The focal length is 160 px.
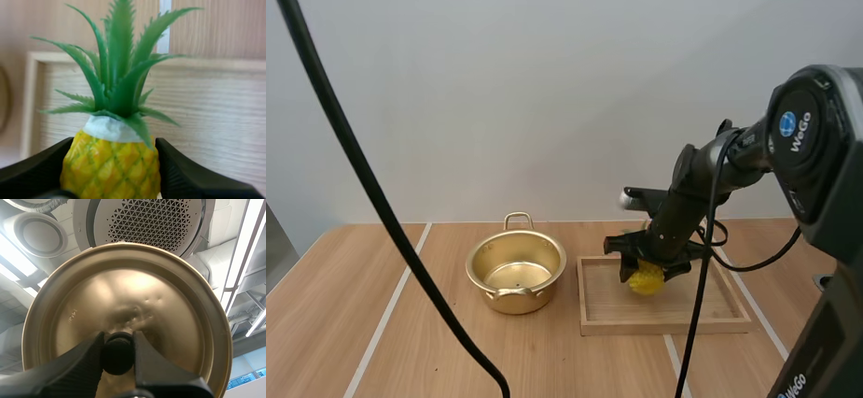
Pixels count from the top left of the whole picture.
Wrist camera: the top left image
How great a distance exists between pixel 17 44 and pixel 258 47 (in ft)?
0.833

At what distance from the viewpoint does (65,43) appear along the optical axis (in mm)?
177

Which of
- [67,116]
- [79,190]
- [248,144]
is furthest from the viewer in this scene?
[67,116]

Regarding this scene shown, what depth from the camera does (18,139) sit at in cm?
18.6

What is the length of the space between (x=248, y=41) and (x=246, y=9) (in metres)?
0.030

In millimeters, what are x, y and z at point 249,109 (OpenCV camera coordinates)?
(102, 8, 140)

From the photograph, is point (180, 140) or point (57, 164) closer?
point (57, 164)

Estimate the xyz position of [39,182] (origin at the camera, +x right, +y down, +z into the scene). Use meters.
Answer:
(-0.046, 0.039, 0.077)

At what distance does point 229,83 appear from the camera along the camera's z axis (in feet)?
0.469

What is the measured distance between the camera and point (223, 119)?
0.472 ft

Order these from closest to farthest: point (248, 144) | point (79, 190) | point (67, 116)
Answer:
point (79, 190), point (248, 144), point (67, 116)

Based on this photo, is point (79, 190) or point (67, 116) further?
point (67, 116)

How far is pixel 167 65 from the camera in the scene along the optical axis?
0.455 feet

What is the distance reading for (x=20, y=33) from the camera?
0.186 m

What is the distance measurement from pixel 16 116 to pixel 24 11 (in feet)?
0.404

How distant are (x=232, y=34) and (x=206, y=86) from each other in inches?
2.22

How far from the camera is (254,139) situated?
0.140m

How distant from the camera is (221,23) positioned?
152 millimetres

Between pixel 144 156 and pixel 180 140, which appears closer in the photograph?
pixel 144 156

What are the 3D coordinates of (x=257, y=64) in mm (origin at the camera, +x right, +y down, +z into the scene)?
(98, -29, 126)

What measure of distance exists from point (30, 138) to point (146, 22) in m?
0.165

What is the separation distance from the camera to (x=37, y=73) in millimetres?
160

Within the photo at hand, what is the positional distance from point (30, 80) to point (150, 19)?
13.5 cm
